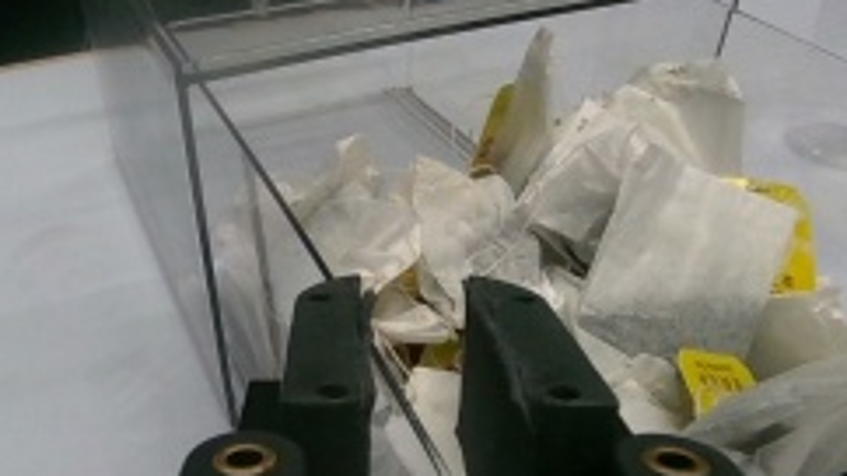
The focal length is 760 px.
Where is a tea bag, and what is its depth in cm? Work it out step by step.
Pixel: (691, 253)
Edges: (653, 351), (718, 181)
Span in the image = √((718 − 653)² + (351 − 181)²) = 182 px
Physical span ≈ 4.3 cm
Depth = focal length × physical span ÷ span in the image = 760 × 4.3 ÷ 182 = 18.0 cm
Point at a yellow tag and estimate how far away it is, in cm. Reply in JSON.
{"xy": [712, 372], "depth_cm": 16.5}
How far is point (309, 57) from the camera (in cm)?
16.3
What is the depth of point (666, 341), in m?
0.18
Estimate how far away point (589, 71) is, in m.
0.21
